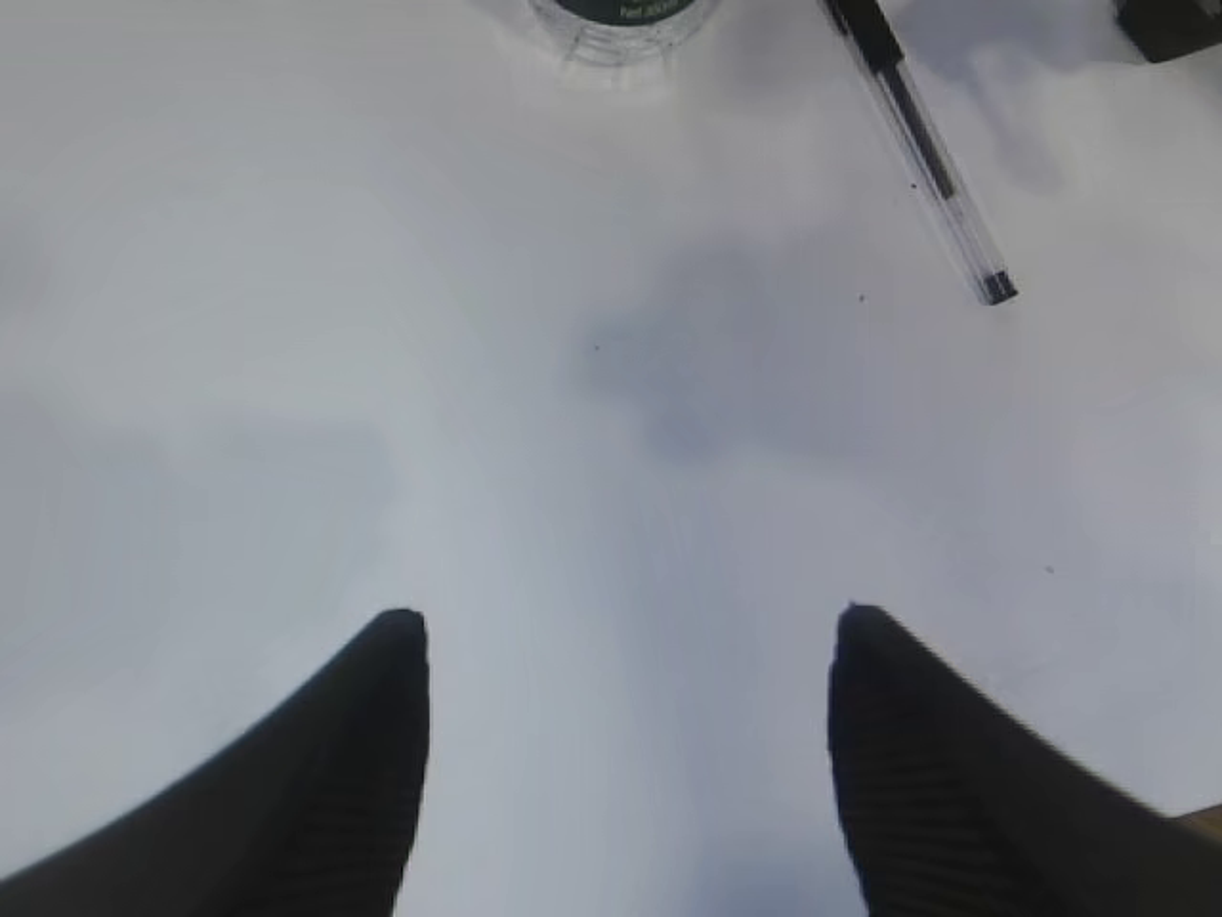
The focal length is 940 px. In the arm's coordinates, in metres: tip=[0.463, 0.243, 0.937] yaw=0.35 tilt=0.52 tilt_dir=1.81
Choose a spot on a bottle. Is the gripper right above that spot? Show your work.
Bottle: at (608, 33)
Where the gripper would land: (585, 612)
Gap right in the picture ≈ 0.003 m
Gap up in the picture ≈ 0.166 m
Picture right, in the arm's axes = (cos(yaw), sin(yaw)) = (cos(0.35), sin(0.35)) = (0.939, 0.343)
Picture up, in the arm's axes = (-sin(yaw), cos(yaw)) = (-0.343, 0.939)
Move = gap right · picture right + gap up · picture up = 0.003 · (0.939, 0.343) + 0.166 · (-0.343, 0.939) = (-0.054, 0.157) m
Target = tip + move = (0.463, 0.243) + (-0.054, 0.157) = (0.409, 0.400) m
Length of the move = √((-0.054)² + 0.157²) = 0.166 m
Lined up (within 0.02 m)? 0.166 ≥ 0.02, so no
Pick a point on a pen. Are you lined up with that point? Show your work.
Pen: at (871, 37)
Where the gripper would land: (585, 612)
Gap right in the picture ≈ 0.087 m
Gap up in the picture ≈ 0.180 m
Picture right, in the arm's axes = (cos(yaw), sin(yaw)) = (cos(0.35), sin(0.35)) = (0.939, 0.343)
Picture up, in the arm's axes = (-sin(yaw), cos(yaw)) = (-0.343, 0.939)
Move = gap right · picture right + gap up · picture up = 0.087 · (0.939, 0.343) + 0.180 · (-0.343, 0.939) = (0.020, 0.199) m
Target = tip + move = (0.463, 0.243) + (0.020, 0.199) = (0.483, 0.442) m
Length of the move = √(0.020² + 0.199²) = 0.200 m
Lined up (within 0.02 m)? 0.200 ≥ 0.02, so no
